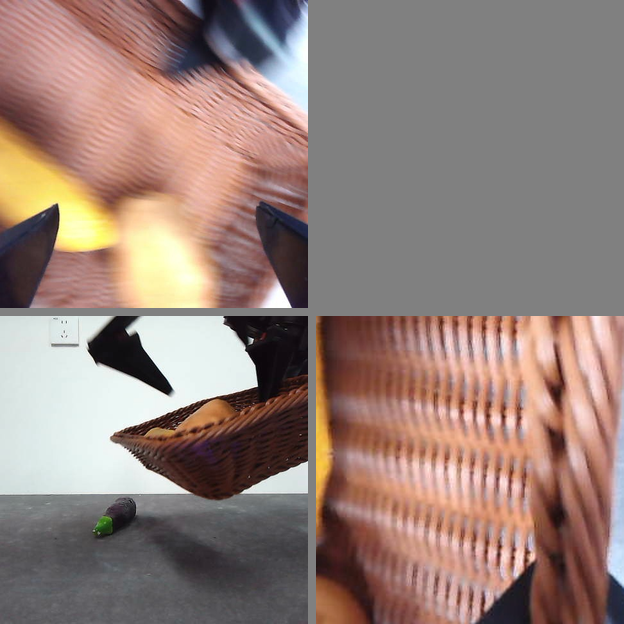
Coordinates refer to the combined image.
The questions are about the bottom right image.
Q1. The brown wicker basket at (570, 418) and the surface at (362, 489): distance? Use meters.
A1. About 0.143m, straight-line.

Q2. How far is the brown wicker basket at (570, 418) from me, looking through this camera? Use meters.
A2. Approximately 0.088m.

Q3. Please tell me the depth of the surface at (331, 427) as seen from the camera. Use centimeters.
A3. It's roughly 22.5cm from the lens.

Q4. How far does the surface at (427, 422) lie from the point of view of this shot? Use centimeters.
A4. The depth is 19.4cm.

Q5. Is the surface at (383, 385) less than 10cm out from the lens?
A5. Nope

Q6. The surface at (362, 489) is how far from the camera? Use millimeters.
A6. Close to 219mm.

